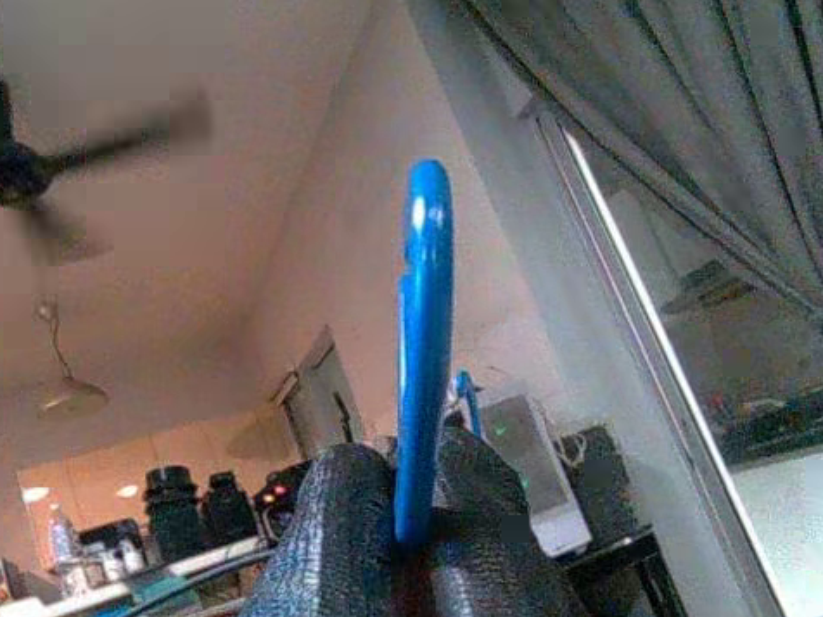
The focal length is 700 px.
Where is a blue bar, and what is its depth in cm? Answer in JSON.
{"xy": [422, 336], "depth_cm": 5.9}
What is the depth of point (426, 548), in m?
0.069
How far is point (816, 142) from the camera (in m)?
1.259
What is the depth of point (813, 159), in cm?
127.2
